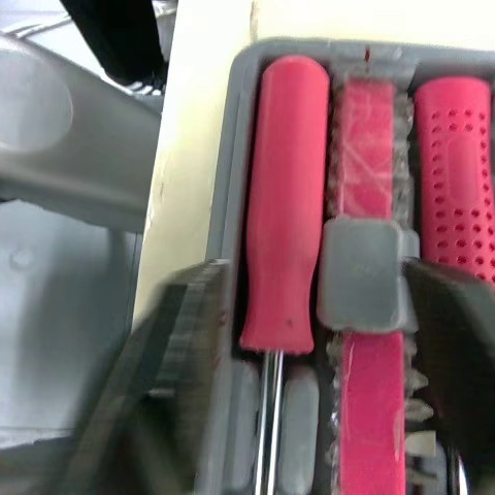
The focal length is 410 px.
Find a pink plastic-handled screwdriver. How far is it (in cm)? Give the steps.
Position in the image: (285, 210)
Endpoints: (248, 273), (312, 277)
Span in the image = √((312 - 248)² + (277 - 273)²) = 64 px
True span ≈ 1.8 cm
Distance = focal length × true span / span in the image = 410 × 1.8 / 64 = 11.5 cm
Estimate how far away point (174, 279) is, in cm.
9.7
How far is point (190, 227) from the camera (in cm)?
13.5
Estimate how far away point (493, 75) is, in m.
0.13
